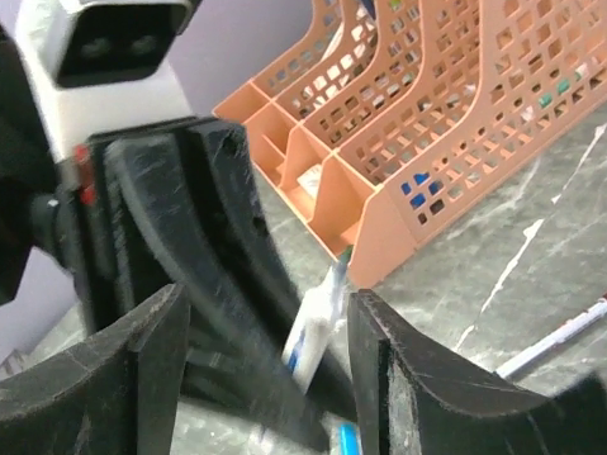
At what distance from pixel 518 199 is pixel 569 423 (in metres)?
0.493

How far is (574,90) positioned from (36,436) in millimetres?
543

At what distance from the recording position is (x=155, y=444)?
0.112m

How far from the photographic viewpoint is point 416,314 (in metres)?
0.471

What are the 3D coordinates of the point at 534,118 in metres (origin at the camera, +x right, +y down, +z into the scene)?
(0.208, -0.098, 0.500)

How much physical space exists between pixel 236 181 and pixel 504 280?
1.026 feet

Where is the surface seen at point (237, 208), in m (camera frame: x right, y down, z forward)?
(-0.025, -0.007, 0.209)

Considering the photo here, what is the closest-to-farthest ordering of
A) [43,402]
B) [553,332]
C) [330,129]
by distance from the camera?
1. [43,402]
2. [553,332]
3. [330,129]

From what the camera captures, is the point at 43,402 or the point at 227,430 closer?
the point at 43,402

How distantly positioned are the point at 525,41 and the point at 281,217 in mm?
317

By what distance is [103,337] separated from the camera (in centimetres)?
10.5

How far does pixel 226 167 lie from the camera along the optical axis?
0.686 feet

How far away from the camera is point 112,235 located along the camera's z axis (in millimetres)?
196

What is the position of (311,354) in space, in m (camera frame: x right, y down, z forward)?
(0.002, 0.043, 0.185)

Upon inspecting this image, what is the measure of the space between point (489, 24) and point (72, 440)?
17.05 inches

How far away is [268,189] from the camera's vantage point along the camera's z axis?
69.5 centimetres

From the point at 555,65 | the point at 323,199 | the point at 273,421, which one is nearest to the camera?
the point at 273,421

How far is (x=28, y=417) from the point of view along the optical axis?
0.203ft

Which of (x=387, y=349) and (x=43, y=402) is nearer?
(x=43, y=402)

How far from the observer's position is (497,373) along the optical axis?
1.301 feet

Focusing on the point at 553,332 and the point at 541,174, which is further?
the point at 541,174

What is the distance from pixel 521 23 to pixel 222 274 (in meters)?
0.370

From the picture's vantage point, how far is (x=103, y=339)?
10.4cm
